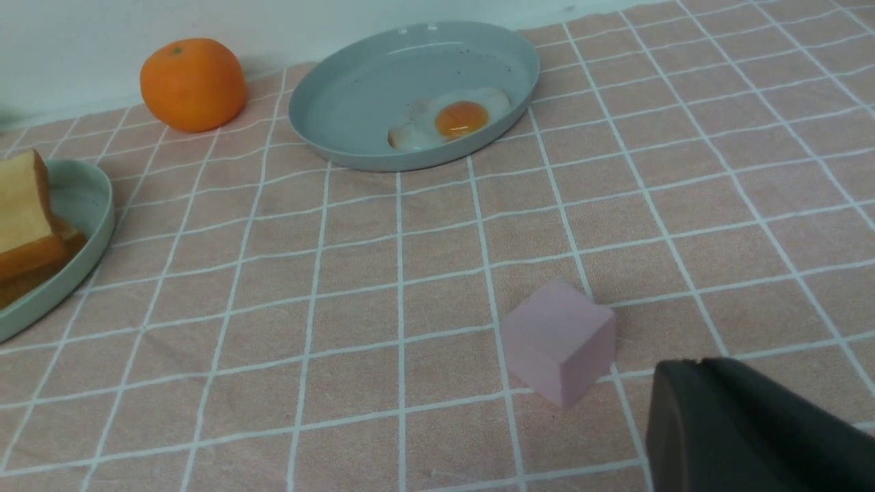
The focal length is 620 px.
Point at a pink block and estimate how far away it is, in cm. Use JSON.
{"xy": [557, 330], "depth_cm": 24.9}
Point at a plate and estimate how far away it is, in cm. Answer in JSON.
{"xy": [424, 60], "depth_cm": 51.7}
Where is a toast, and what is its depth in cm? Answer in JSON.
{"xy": [31, 243], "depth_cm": 35.4}
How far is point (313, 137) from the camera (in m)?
0.452
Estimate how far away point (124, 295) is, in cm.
36.9
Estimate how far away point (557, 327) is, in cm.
25.0
